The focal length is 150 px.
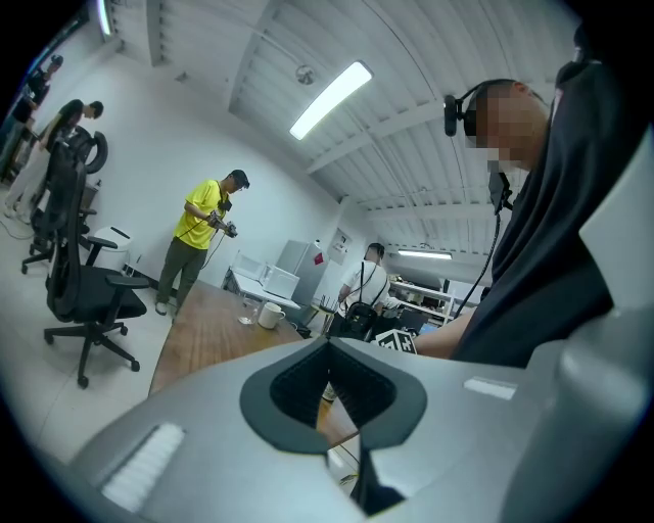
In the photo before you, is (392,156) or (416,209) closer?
(392,156)

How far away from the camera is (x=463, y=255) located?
104.39 inches

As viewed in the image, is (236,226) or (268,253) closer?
(236,226)

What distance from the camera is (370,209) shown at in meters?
3.036

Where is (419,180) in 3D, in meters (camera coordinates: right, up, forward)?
(1.322, 1.120, 1.811)

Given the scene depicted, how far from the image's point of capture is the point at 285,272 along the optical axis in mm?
1445

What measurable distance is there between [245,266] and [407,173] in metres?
2.393

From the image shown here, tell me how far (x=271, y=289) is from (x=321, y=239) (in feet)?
5.096

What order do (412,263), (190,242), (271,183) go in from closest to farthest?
(190,242)
(271,183)
(412,263)

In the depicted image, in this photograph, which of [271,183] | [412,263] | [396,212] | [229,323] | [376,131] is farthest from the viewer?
[412,263]

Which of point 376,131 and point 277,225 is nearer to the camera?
point 376,131

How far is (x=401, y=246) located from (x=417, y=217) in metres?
1.704

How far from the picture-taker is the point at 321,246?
267.8 cm

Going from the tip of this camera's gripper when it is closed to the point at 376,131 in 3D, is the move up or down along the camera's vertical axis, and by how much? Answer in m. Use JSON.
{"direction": "up", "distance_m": 1.456}

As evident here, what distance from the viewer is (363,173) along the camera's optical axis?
2.211 meters

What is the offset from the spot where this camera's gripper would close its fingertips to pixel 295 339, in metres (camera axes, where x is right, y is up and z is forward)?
(-0.154, -0.348, 0.605)

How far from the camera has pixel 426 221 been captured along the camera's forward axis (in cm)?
248.4

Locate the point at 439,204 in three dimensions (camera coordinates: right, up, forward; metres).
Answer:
(1.774, 0.856, 1.974)

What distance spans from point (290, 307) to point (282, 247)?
36.86 inches

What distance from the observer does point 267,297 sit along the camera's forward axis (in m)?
1.255

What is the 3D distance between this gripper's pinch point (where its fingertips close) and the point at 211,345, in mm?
470

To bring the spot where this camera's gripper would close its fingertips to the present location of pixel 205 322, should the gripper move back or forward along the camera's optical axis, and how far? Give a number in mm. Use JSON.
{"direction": "forward", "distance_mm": 345}

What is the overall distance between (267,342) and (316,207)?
2421 mm

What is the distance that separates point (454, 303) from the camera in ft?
8.455

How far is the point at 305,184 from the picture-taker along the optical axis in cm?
244.6

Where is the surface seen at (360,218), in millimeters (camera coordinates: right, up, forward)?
(742, 888, 3129)

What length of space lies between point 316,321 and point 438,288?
4.015 m
